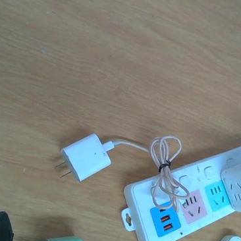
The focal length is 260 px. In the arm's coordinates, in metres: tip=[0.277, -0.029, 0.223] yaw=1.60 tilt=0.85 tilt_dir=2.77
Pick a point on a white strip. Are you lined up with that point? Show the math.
White strip: at (210, 189)
Going straight down, the gripper lands at: (53, 219)
Offset right in the picture ~ 0.190 m
Offset up in the picture ~ 0.038 m
Picture right, in the arm's axes = (cos(yaw), sin(yaw)) = (cos(1.60), sin(1.60)) = (-0.029, 1.000)
Picture up, in the arm's axes = (-sin(yaw), cos(yaw)) = (-1.000, -0.029)
Move = offset right * picture right + offset up * picture up = 0.190 * (-0.029, 1.000) + 0.038 * (-1.000, -0.029) = (-0.044, 0.189) m
Target = tip + move = (0.277, -0.029) + (-0.044, 0.189) = (0.233, 0.160) m
Distance to move = sqrt((-0.044)**2 + 0.189**2) = 0.194 m
Lined up (within 0.02 m)? 0.194 >= 0.02, so no
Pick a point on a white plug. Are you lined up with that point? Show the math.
White plug: at (85, 159)
Going straight down, the gripper lands at: (53, 219)
Offset right in the picture ~ 0.025 m
Offset up in the picture ~ 0.065 m
Picture right, in the arm's axes = (cos(yaw), sin(yaw)) = (cos(1.60), sin(1.60)) = (-0.029, 1.000)
Picture up, in the arm's axes = (-sin(yaw), cos(yaw)) = (-1.000, -0.029)
Move = offset right * picture right + offset up * picture up = 0.025 * (-0.029, 1.000) + 0.065 * (-1.000, -0.029) = (-0.066, 0.023) m
Target = tip + move = (0.277, -0.029) + (-0.066, 0.023) = (0.211, -0.006) m
Distance to move = sqrt((-0.066)**2 + 0.023**2) = 0.070 m
Lined up (within 0.02 m)? 0.070 >= 0.02, so no
